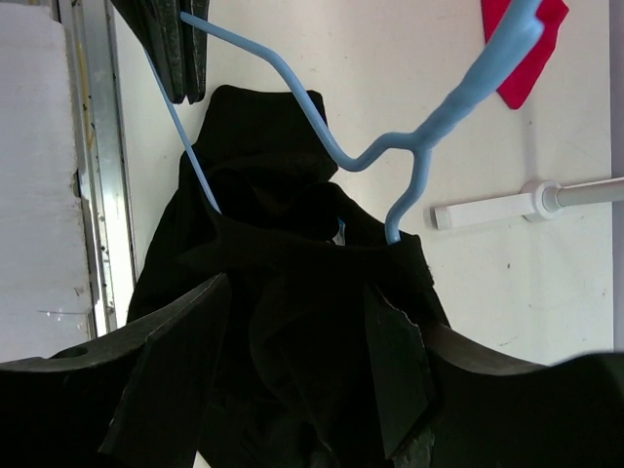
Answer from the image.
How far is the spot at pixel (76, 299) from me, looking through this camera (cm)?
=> about 36.4 cm
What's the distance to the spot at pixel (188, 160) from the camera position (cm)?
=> about 38.1 cm
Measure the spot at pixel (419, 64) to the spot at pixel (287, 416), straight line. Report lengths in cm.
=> about 45.1 cm
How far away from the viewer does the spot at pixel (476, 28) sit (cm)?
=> about 50.4 cm
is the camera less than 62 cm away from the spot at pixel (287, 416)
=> yes
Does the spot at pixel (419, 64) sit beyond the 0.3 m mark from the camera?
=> yes
